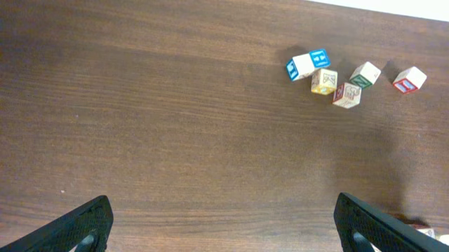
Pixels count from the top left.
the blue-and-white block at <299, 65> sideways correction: 12.1 cm to the right
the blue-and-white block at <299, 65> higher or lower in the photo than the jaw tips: higher
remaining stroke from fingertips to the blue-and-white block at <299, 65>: 30.5 cm
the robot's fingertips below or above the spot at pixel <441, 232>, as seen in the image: above
